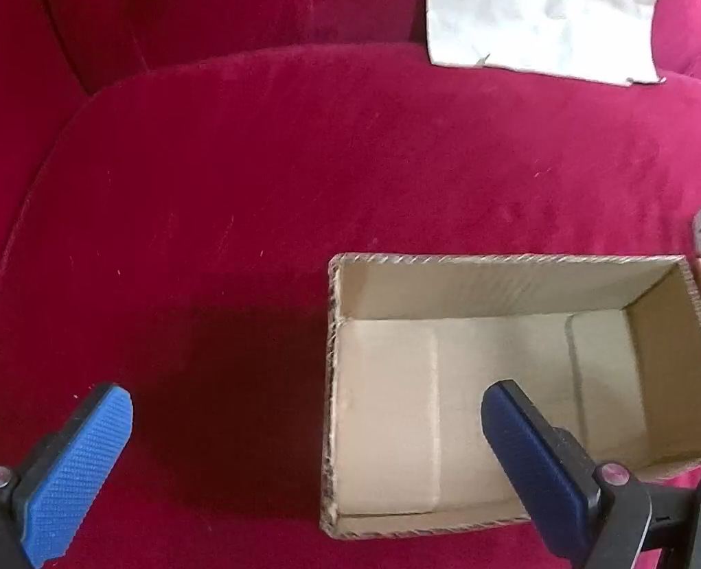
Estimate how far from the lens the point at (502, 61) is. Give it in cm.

roughly 34.7 cm

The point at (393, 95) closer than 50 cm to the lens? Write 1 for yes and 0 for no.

1

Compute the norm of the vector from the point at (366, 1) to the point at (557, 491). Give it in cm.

roughly 39.6 cm

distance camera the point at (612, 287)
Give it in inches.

roughly 8.3 in

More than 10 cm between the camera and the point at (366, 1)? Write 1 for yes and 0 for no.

1

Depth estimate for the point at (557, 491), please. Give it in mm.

roughly 72 mm

